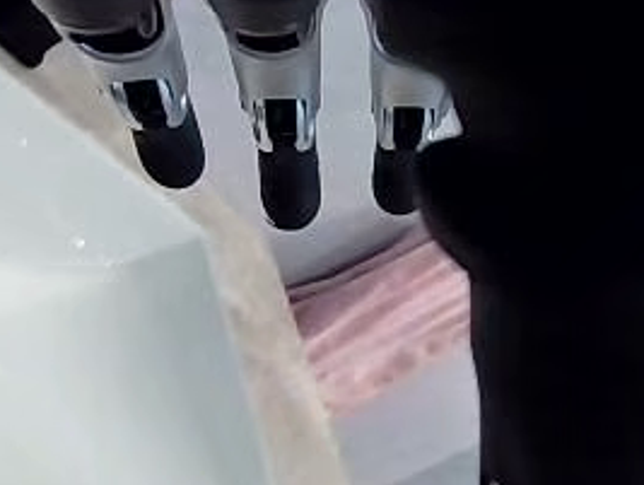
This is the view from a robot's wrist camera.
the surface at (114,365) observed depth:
0.603 meters
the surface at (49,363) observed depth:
0.570 meters
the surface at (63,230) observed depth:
0.582 meters
